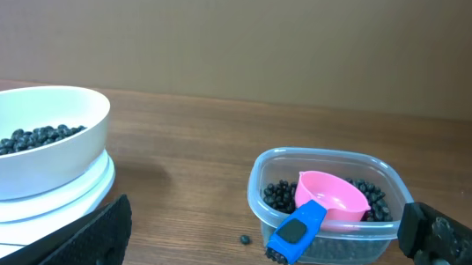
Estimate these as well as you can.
**How much reach is still needed along the approach axis to get level with the pink scoop at (322, 188) in millimetres?**
185

**The gripper must shift which way to line up with the pink scoop at (322, 188), left or right?**
right

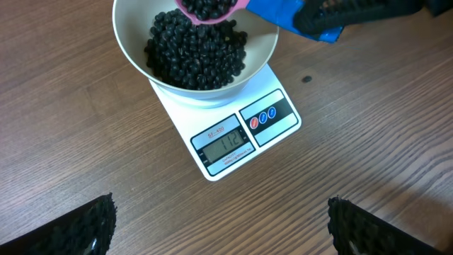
**How much reach is still needed along the approach axis to get level with the white scale at (230, 131) in millimetres?**
192

**The gripper must shift which way to line up with the round plain white bowl at (134, 11), left or right?**
left

